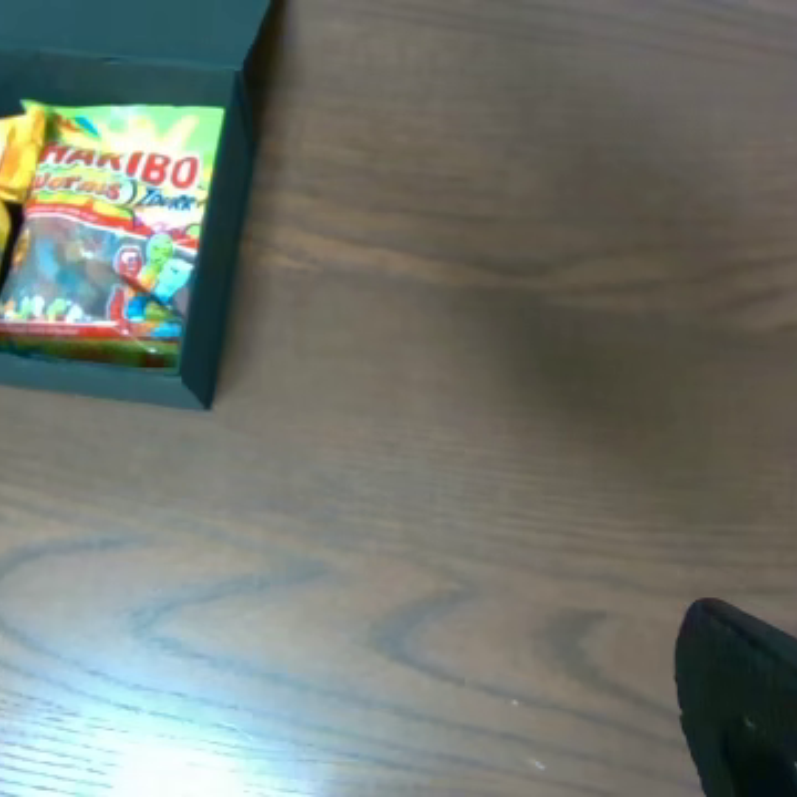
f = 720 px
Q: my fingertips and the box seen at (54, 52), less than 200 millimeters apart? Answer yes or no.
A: no
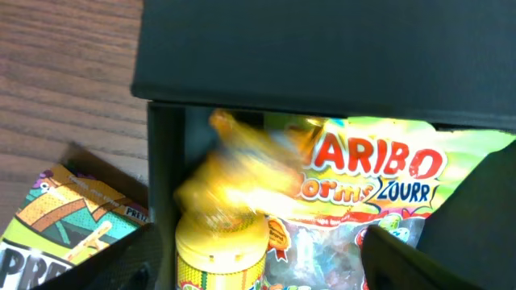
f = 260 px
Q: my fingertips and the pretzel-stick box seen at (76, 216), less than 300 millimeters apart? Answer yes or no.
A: yes
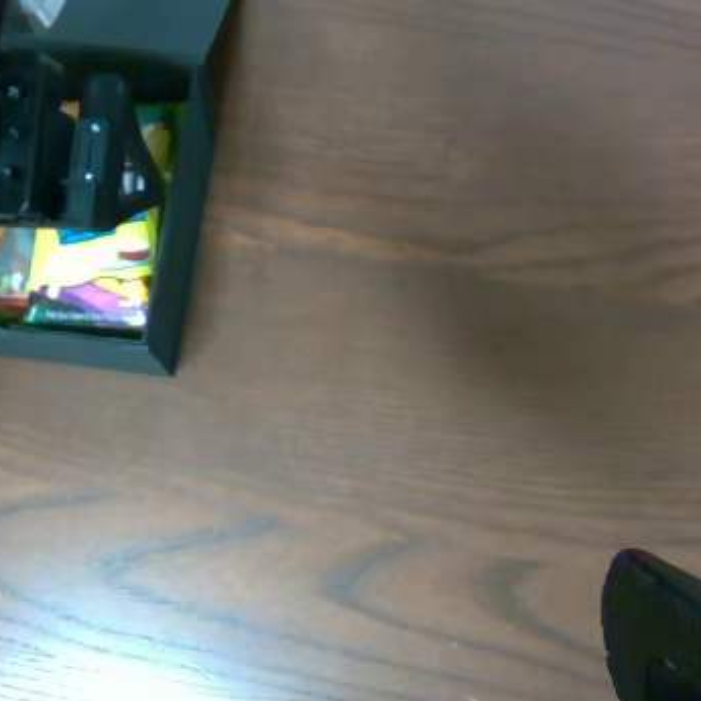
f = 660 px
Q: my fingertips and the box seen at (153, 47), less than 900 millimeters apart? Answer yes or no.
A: yes
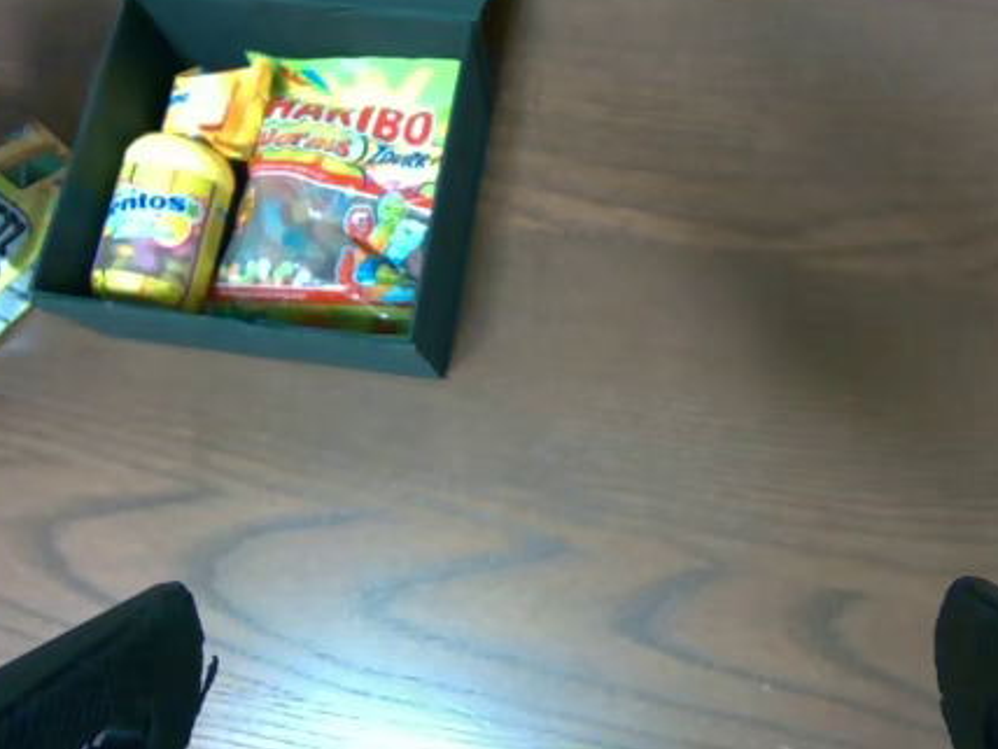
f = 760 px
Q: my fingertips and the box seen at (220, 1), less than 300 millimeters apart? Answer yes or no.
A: no
